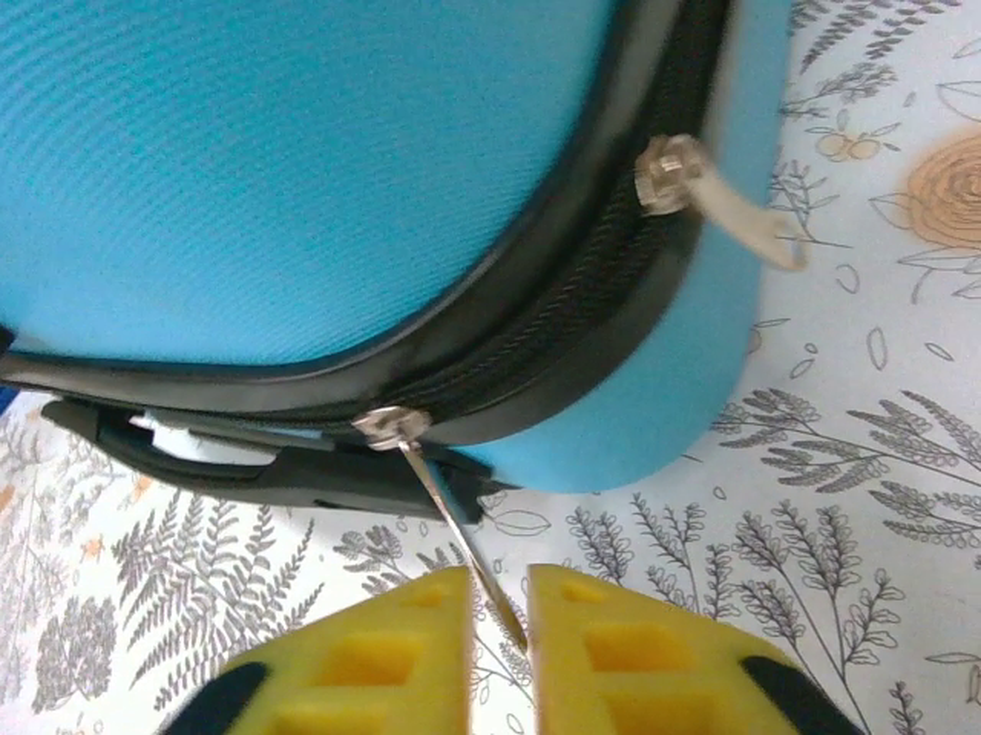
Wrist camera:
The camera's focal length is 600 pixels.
(1) Which fits the blank to make this true, farther from or closer to: 'the black zipper track near x=590, y=287 is ___ the camera than the black side handle near x=356, y=478'?
Solution: closer to
(2) If the black side handle near x=356, y=478 were spun around to face directly toward the black zipper track near x=590, y=287, which side of the picture would it be facing, left or right?
Solution: right
(3) If this picture were rotated 180 degrees, would the black zipper track near x=590, y=287 end up to the left or right of the black side handle near x=356, y=478?
Solution: left
